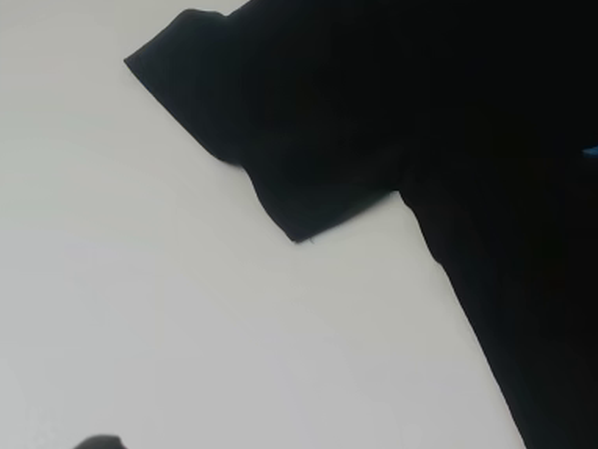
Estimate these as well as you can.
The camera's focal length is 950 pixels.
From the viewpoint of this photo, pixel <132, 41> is 554 millimeters away.
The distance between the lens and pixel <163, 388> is 410 millimeters.
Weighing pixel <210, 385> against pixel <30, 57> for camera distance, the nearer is pixel <210, 385>.
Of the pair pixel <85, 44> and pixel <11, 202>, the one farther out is pixel <85, 44>.
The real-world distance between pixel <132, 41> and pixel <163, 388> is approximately 229 millimeters.
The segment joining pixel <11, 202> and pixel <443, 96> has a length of 226 millimeters.
